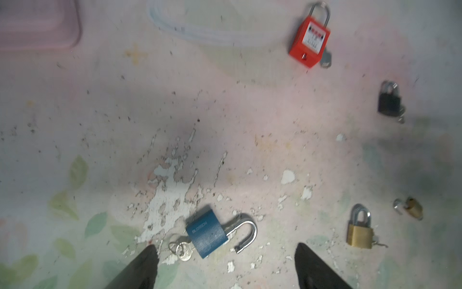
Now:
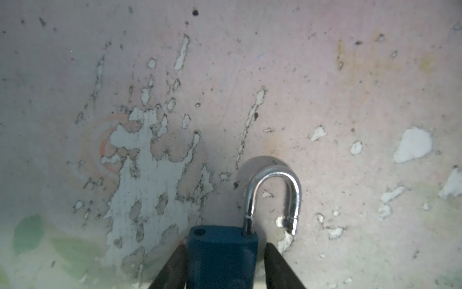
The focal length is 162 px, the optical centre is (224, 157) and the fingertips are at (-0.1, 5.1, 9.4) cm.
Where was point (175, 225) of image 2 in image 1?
[182, 216]
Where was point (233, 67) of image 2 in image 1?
[213, 142]
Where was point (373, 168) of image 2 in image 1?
[273, 186]
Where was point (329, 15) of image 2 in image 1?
[251, 125]
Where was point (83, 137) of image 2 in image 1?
[140, 170]
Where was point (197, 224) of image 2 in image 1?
[194, 215]
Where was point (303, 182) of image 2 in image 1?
[244, 193]
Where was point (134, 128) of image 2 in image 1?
[166, 166]
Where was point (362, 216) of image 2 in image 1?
[271, 209]
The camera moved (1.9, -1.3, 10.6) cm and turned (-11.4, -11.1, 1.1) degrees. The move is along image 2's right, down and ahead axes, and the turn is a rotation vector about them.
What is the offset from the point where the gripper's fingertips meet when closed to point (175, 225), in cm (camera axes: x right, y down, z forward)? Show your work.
Match in image 1: (182, 216)
Lens distortion: small, but non-square pixels can throw off triangulation
Depth ≈ 9.5 cm
Right of the camera ≈ -2.9 cm
Down from the camera ≈ 3.7 cm
From the fingertips = (right, down, depth) - fingertips = (-2.9, 3.7, 9.5) - (-0.1, 5.1, 9.4) = (-2.8, -1.4, 0.1) cm
Between the fingers? maybe
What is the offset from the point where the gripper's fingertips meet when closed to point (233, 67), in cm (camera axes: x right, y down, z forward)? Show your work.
Match in image 1: (213, 142)
Lens distortion: small, but non-square pixels can throw off triangulation
Depth ≈ 8.4 cm
Right of the camera ≈ 0.5 cm
Down from the camera ≈ -4.4 cm
From the fingertips = (right, down, depth) - fingertips = (0.5, -4.4, 8.4) - (-0.1, 5.1, 9.4) = (0.6, -9.5, -1.0) cm
Between the fingers? no
